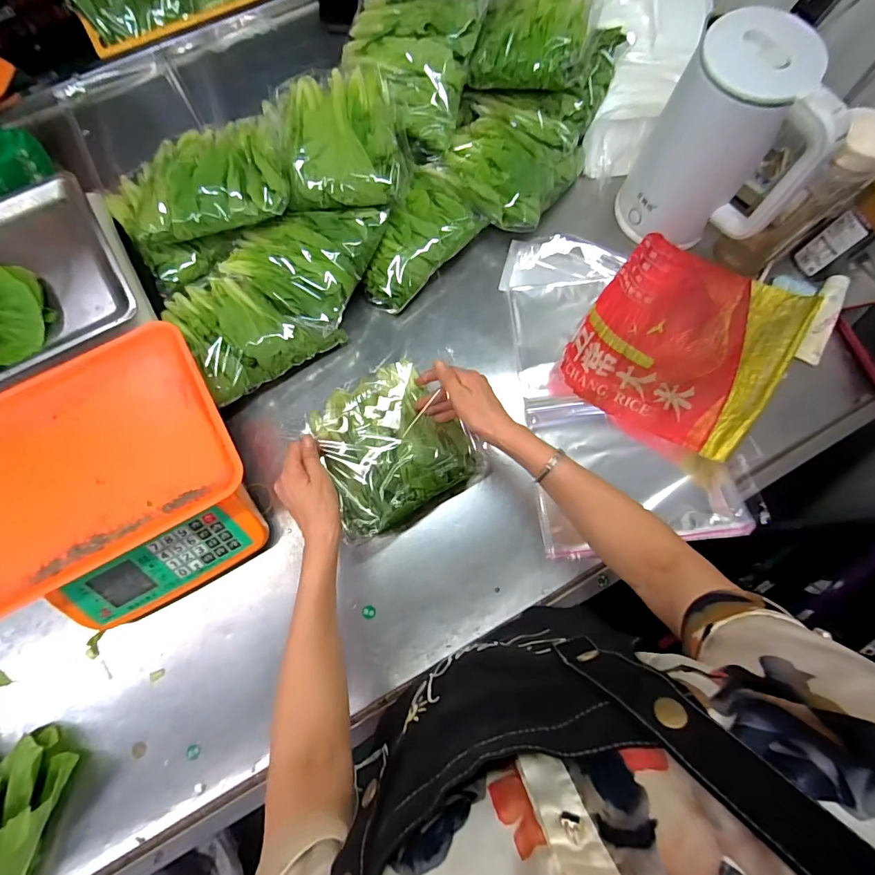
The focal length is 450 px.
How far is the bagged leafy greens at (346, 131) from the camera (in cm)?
60.4
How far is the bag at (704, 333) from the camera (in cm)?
62.3
